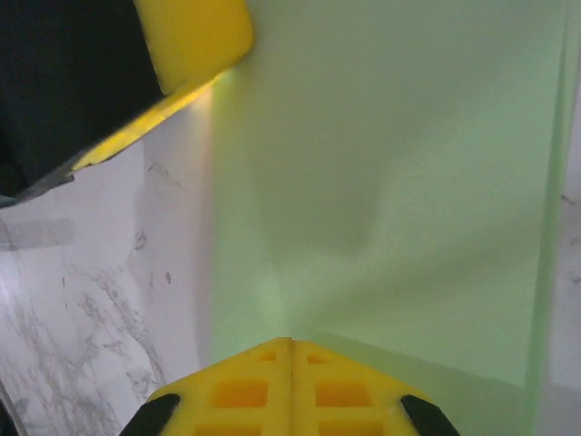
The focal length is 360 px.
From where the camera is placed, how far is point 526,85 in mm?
66

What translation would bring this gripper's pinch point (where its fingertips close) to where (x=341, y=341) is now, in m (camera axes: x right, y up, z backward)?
(0.014, 0.003, -0.005)

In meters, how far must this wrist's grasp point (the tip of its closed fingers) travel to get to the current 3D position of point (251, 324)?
0.032

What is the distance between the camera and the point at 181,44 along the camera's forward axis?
0.256 feet

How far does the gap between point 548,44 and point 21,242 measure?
36.5cm

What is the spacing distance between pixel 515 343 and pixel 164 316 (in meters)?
0.135

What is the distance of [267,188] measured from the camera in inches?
4.35

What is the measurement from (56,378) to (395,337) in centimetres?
29.6

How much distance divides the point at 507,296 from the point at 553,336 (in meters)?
0.010

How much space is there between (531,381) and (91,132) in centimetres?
10.3

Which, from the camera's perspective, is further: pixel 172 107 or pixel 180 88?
pixel 172 107

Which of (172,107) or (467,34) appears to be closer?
(467,34)

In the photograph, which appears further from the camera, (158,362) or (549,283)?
(158,362)

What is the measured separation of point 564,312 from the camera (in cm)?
6.6

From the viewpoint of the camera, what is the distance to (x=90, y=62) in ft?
0.234

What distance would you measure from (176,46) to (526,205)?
7.9 centimetres

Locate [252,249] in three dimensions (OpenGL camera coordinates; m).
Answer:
(-0.012, -0.009, -0.117)

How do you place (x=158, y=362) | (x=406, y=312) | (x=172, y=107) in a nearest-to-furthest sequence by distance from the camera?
(x=406, y=312)
(x=172, y=107)
(x=158, y=362)

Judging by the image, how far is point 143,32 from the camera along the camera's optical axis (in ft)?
0.241

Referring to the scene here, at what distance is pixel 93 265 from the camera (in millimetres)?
205

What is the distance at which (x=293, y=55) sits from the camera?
99 millimetres

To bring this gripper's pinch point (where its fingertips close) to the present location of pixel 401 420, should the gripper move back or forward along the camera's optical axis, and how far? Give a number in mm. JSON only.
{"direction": "back", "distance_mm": 37}

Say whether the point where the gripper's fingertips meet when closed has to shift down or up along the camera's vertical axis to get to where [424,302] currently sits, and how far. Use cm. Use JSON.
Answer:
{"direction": "up", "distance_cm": 1.7}

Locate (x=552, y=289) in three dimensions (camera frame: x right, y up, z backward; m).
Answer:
(0.049, -0.013, -0.067)

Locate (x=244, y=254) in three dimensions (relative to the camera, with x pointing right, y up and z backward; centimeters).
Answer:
(-1.5, -1.1, -12.0)

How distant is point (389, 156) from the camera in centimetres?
8.4

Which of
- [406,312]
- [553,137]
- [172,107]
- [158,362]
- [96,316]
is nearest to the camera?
[553,137]
